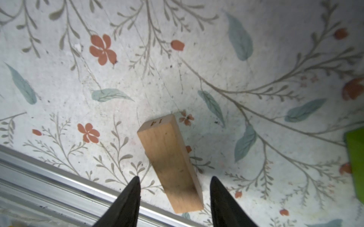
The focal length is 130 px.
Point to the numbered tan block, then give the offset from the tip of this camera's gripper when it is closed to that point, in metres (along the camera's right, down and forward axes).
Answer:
[169,163], offset (-0.003, -0.016, -0.005)

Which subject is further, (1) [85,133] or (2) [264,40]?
(1) [85,133]

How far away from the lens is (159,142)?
8.4 centimetres

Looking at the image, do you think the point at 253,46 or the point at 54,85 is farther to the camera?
the point at 54,85

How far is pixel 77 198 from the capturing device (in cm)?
13.6

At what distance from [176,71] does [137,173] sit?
0.090 metres

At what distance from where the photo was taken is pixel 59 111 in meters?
0.102

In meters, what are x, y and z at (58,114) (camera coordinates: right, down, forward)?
(-0.094, 0.002, 0.102)

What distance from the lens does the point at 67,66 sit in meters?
0.089

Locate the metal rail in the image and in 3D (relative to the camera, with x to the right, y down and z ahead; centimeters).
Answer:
[58,177], at (-11.7, 6.3, 12.8)

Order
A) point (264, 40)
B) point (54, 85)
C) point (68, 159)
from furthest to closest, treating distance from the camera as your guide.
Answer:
point (68, 159)
point (54, 85)
point (264, 40)

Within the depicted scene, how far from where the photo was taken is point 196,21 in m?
0.072

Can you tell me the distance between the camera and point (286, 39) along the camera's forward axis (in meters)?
0.071

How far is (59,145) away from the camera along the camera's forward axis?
0.113m

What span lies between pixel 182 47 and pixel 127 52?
3.6cm

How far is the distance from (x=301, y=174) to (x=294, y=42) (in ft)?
0.296

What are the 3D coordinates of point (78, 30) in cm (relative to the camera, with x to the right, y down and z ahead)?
(-6.1, -4.8, 8.0)

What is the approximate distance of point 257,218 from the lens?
0.384 ft

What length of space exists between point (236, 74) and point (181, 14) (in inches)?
1.82
